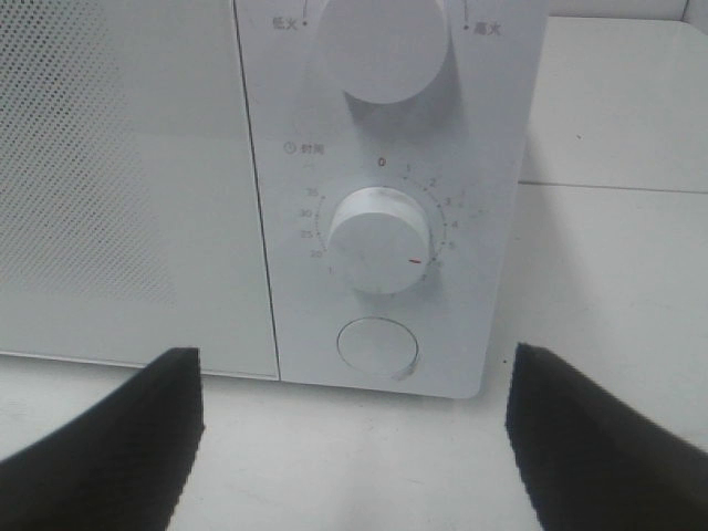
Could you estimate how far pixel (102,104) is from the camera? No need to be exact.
about 8 in
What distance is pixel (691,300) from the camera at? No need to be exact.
about 14 in
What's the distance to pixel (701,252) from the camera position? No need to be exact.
about 15 in
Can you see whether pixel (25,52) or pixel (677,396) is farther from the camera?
pixel (677,396)
